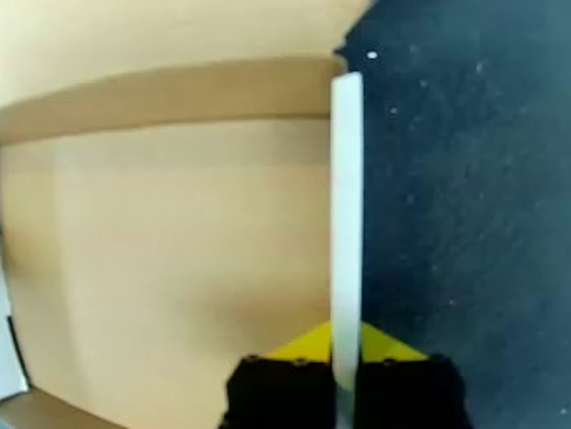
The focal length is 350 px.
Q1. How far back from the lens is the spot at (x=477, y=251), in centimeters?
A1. From the lens, the spot at (x=477, y=251) is about 10.0 centimeters away.

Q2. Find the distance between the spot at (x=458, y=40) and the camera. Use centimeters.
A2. The range from the camera to the spot at (x=458, y=40) is 9.5 centimeters.

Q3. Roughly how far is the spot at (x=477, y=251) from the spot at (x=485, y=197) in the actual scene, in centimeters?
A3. distance from the spot at (x=477, y=251) to the spot at (x=485, y=197) is roughly 1.8 centimeters

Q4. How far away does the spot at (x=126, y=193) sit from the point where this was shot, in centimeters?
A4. From the viewpoint of this photo, the spot at (x=126, y=193) is 12.0 centimeters away.

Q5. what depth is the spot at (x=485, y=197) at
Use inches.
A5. The spot at (x=485, y=197) sits 3.8 inches from the camera.

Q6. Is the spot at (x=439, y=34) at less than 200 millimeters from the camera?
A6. yes

